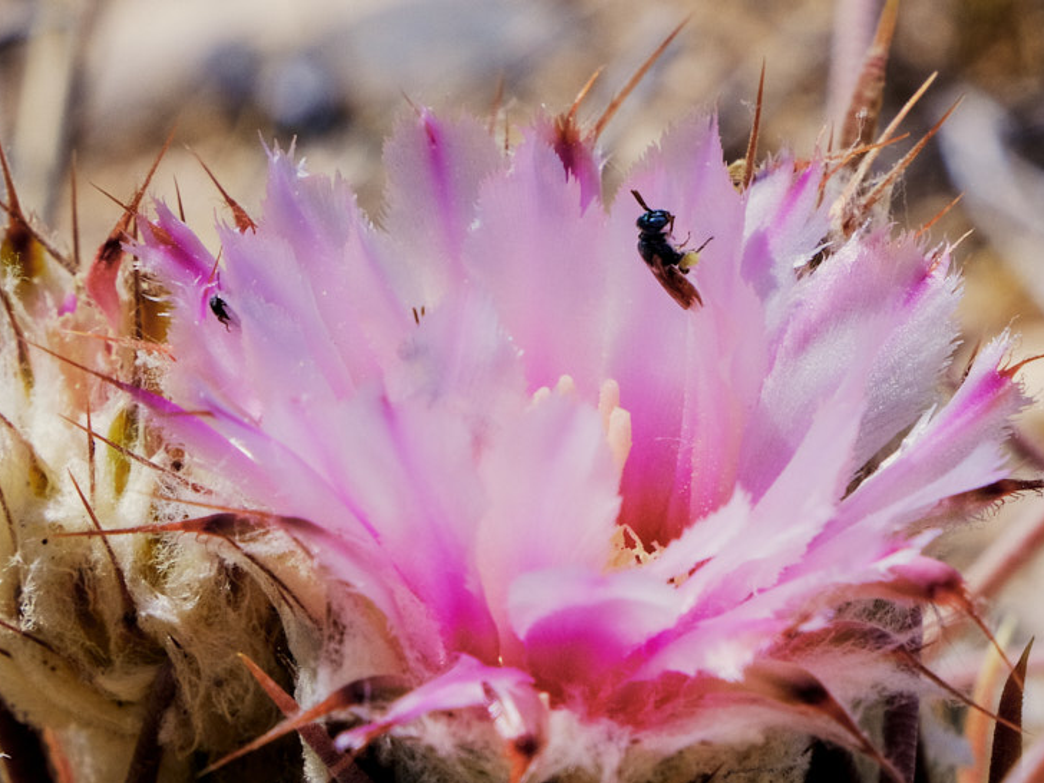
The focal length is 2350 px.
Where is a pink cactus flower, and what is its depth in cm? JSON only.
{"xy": [584, 430], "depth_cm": 15.2}
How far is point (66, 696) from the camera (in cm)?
18.4
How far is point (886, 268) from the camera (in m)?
0.171
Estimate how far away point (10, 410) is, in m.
0.183
